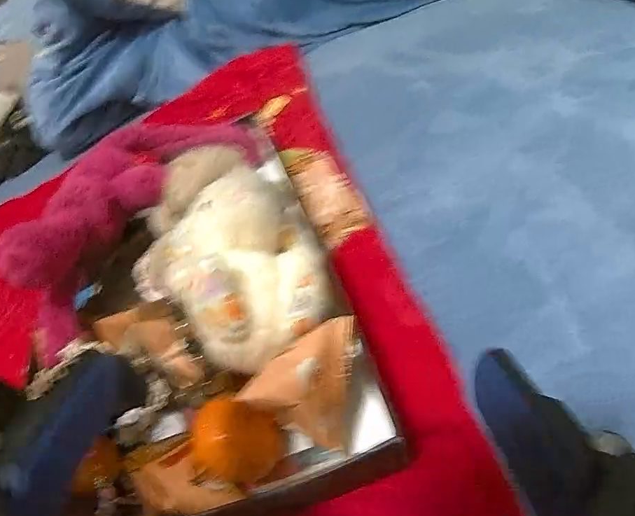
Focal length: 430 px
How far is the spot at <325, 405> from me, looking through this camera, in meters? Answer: 0.161 meters.
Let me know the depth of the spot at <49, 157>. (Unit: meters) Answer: 0.819 meters.
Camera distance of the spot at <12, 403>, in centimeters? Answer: 10.1 centimeters.
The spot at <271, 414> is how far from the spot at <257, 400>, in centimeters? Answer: 1.1 centimeters.
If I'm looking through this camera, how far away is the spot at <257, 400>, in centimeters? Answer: 16.0 centimeters.
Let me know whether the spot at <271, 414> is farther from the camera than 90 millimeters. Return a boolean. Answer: True
